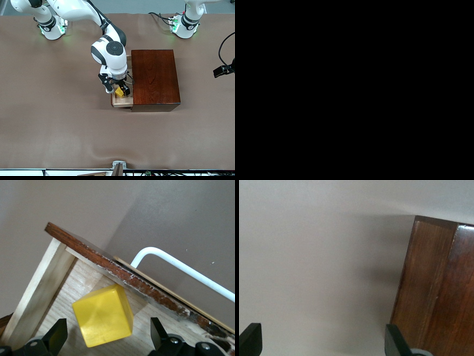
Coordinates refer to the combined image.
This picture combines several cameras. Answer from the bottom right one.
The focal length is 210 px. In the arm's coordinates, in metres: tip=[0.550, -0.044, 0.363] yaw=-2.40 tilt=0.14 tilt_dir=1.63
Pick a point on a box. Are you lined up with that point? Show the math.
Box: at (454, 296)
Spot straight below the gripper: (345, 251)
Gap right in the picture ≈ 0.172 m
Gap up in the picture ≈ -0.031 m
Picture right, in the arm's axes = (cos(yaw), sin(yaw)) = (cos(-2.40), sin(-2.40)) = (-0.737, -0.675)
Picture up, in the arm's axes = (-sin(yaw), cos(yaw)) = (0.675, -0.737)
Move = gap right * picture right + gap up * picture up = 0.172 * (-0.737, -0.675) + (-0.031) * (0.675, -0.737) = (-0.148, -0.093) m
Goal = tip + move = (0.550, -0.044) + (-0.148, -0.093) = (0.402, -0.137) m
Distance to move = sqrt((-0.148)^2 + (-0.093)^2) = 0.175 m
Lined up (within 0.02 m)? 0.175 >= 0.02, so no
